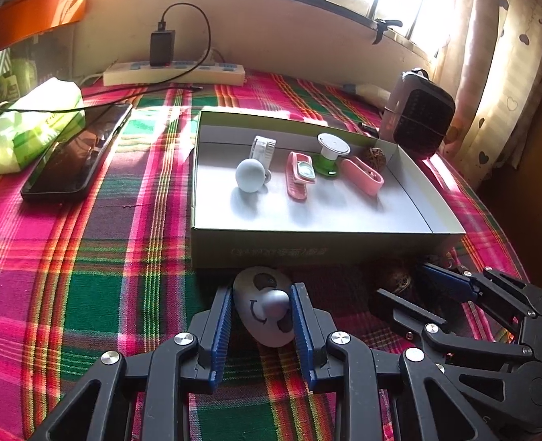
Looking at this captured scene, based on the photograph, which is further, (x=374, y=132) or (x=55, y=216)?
(x=374, y=132)

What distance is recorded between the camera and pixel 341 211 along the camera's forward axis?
20.8cm

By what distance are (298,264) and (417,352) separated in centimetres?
9.8

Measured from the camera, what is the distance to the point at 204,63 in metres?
0.363

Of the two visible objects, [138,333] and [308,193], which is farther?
[308,193]

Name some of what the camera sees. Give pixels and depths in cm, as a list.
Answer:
- checked tabletop (61, 276): 11.0 cm

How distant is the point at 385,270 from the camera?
0.157 metres

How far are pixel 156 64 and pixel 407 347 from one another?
1.645 feet

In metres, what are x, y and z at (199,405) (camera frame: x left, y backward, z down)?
(0.033, -0.091, 0.088)

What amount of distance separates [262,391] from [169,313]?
6.5 cm

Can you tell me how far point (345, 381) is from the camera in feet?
0.191

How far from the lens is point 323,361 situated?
71mm

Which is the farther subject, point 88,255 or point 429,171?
point 429,171

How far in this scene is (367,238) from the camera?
0.145 meters

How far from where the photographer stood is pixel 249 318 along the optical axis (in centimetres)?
11.0

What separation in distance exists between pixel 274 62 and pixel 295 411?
1.931 feet

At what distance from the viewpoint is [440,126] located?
30.3 cm

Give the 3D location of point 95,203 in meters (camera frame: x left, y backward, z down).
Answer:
(0.132, -0.152, -0.014)
